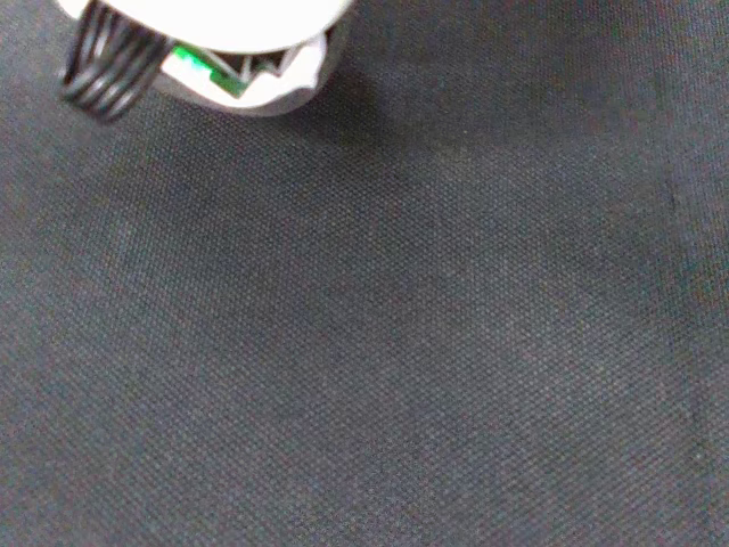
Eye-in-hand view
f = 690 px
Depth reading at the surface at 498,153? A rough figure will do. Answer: ~12 centimeters.
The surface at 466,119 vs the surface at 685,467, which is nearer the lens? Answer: The surface at 685,467.
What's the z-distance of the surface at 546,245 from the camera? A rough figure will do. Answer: ~11 centimeters.
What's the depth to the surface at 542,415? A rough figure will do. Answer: ~10 centimeters.
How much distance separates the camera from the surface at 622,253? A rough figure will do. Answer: ~11 centimeters.
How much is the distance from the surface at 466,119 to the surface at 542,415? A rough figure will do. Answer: ~5 centimeters.
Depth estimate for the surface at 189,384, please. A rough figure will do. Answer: ~10 centimeters.
